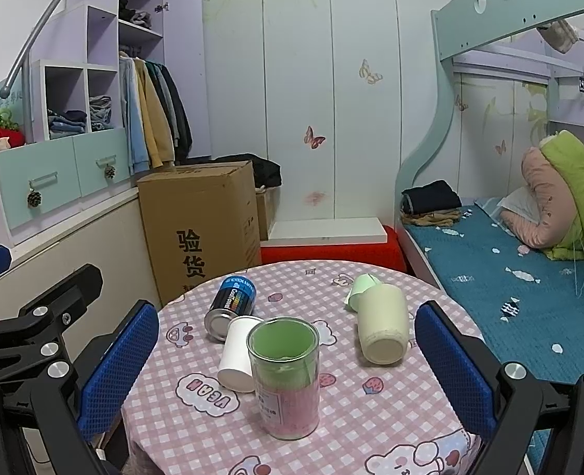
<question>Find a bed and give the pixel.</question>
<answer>(544, 292)</answer>
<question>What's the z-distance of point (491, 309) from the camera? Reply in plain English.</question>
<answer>Estimated at 899 mm.</answer>
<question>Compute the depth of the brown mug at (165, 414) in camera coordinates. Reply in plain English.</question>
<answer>I don't see a brown mug.</answer>
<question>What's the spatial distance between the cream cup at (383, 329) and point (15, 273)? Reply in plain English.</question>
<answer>That's roughly 884 mm.</answer>
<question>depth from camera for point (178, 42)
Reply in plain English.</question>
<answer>The camera is 1538 mm from point (178, 42).</answer>
